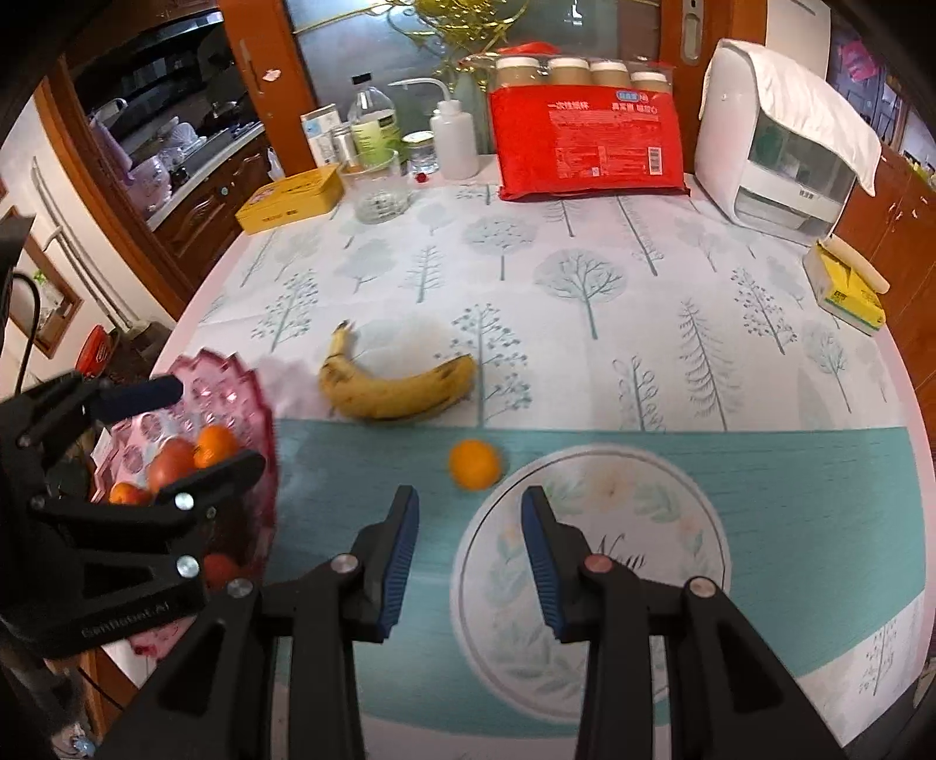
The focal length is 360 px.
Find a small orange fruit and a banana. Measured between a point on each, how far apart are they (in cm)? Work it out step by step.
Small orange fruit: pixel (472, 460), depth ≈ 23.2 cm
Banana: pixel (358, 394), depth ≈ 26.4 cm
Difference in the image plane ≈ 9.7 cm
Depth difference = 26.4 − 23.2 = 3.2 cm
Straight-line distance = √(difference in the image plane² + depth difference²) = √(9.7² + 3.2²) = 10.2 cm
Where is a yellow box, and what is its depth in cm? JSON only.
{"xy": [310, 193], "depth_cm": 44.1}
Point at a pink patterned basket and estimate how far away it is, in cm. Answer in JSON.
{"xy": [222, 391], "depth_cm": 26.6}
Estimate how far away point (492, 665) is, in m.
0.189
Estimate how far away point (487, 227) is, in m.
0.398
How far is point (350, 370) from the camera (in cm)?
28.1
